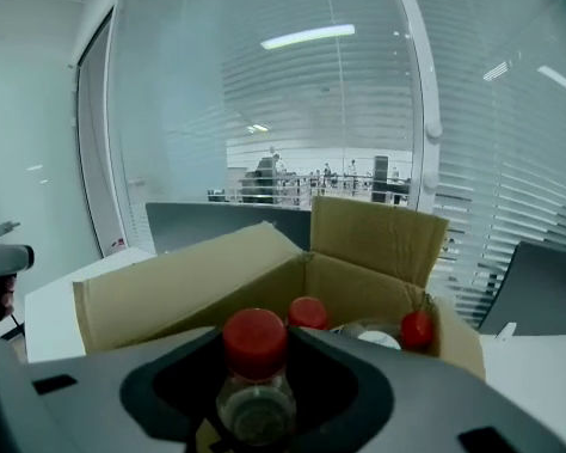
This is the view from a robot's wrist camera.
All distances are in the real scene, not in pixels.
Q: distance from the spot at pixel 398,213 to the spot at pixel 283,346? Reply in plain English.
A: The actual distance between the spot at pixel 398,213 and the spot at pixel 283,346 is close to 189 mm.
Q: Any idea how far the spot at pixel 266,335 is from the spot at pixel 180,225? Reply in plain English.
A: The spot at pixel 180,225 lies at a distance from the spot at pixel 266,335 of about 574 mm.
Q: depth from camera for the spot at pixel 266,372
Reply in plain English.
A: The spot at pixel 266,372 is at a depth of 78 mm.
